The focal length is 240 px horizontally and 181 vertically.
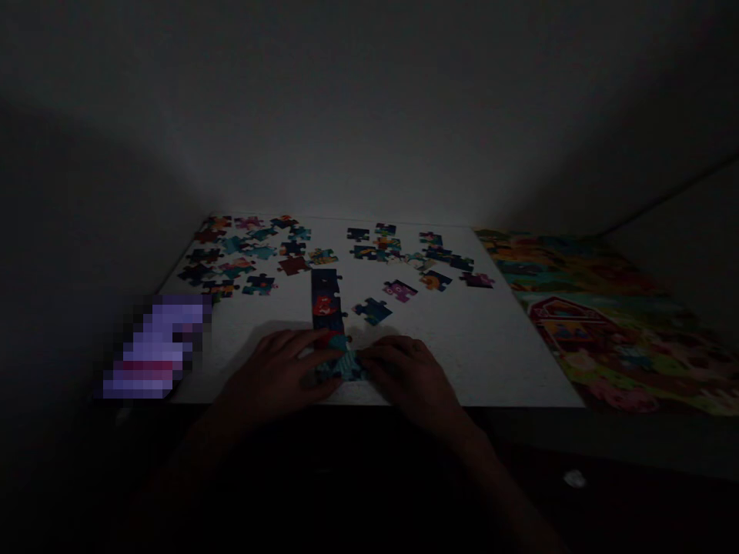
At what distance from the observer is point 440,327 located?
1.243 feet

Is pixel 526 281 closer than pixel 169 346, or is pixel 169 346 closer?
pixel 169 346

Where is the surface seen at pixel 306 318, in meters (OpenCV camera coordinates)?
(-0.092, 0.080, 0.340)

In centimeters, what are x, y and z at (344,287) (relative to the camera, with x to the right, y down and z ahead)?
(-4.3, 2.3, 39.6)

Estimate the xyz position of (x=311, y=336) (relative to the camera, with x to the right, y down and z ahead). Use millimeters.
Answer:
(-74, 101, 297)

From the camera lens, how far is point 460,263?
49.9cm

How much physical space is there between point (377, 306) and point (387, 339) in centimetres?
8.2

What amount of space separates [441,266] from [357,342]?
0.845ft

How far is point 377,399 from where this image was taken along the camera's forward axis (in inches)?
11.18

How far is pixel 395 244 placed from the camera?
503mm

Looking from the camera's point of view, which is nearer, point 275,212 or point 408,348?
point 408,348

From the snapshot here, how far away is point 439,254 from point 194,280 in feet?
1.472

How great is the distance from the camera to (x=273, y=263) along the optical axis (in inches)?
15.92

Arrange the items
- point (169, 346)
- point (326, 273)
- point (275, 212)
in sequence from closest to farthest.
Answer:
point (169, 346)
point (326, 273)
point (275, 212)

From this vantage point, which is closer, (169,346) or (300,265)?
(169,346)

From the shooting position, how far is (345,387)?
0.289 metres

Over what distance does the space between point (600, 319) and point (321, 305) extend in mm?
470

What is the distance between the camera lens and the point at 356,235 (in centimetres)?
50.6

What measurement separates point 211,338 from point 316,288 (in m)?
0.176

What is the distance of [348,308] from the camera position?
369mm

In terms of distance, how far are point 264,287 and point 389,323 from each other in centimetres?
20.9

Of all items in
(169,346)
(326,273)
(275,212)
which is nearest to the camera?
(169,346)

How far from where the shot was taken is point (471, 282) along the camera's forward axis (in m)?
0.469
